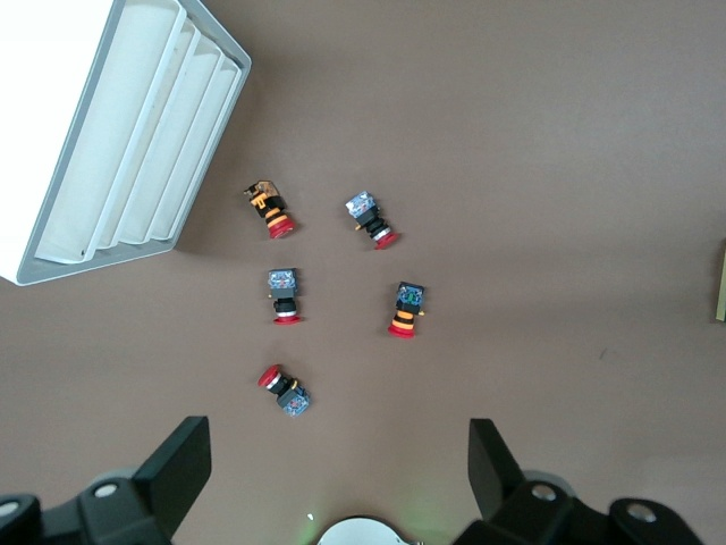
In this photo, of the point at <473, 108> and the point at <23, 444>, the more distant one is the point at <23, 444>.
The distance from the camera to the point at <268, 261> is 0.641 metres.
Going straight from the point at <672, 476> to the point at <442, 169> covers 0.599 metres.
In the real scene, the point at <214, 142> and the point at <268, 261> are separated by 0.180 metres, point to point.
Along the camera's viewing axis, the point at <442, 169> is 0.613 metres out.
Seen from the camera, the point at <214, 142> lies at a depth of 0.603 metres.
